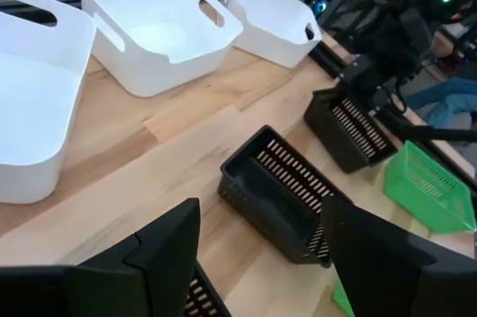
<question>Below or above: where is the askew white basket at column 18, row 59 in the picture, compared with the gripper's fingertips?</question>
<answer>above</answer>
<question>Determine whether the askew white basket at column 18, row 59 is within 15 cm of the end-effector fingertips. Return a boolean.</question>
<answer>false</answer>
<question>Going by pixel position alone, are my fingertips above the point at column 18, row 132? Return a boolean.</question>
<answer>false</answer>
